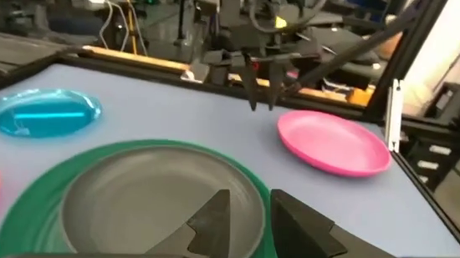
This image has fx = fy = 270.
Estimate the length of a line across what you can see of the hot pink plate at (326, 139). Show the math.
Physical size ≈ 19.2 cm
Edges: (277, 125), (390, 163)
Size in the image = √((390 − 277)² + (163 − 125)²) = 119 px
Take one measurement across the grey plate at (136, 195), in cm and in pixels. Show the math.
Physical size ≈ 18.7 cm
Edges: (67, 190), (264, 217)
Size in the image = √((264 − 67)² + (217 − 190)²) = 199 px
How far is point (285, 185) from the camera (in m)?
0.380
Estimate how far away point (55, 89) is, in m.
0.455
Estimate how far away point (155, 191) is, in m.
0.299
